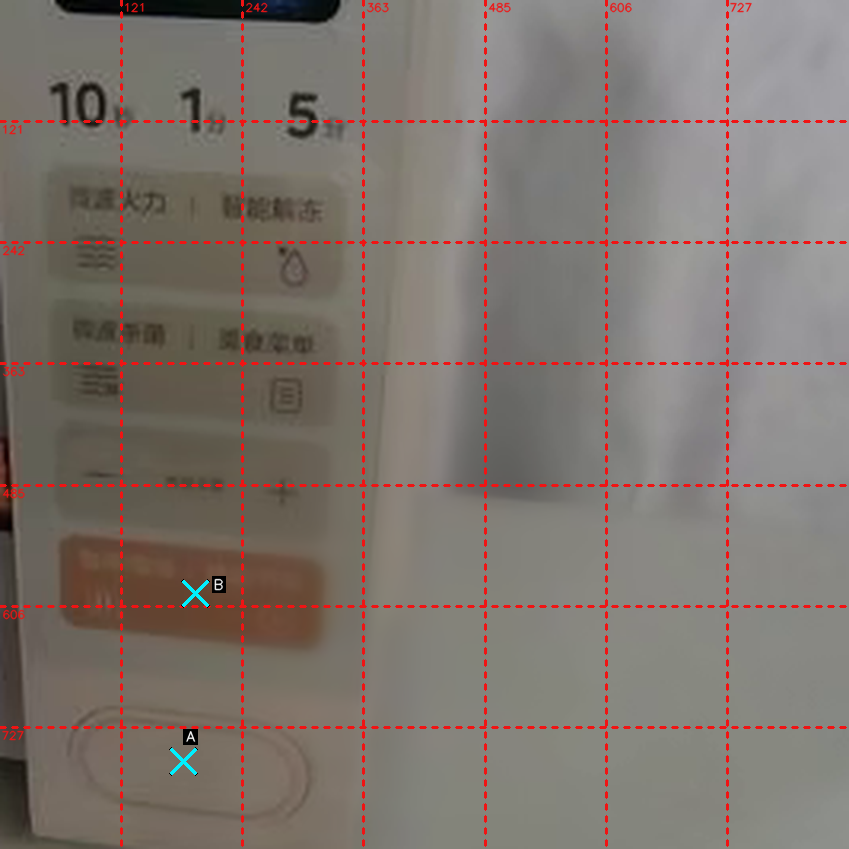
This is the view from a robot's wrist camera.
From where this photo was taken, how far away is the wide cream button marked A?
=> 29.6 centimeters
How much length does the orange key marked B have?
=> 5.8 centimeters
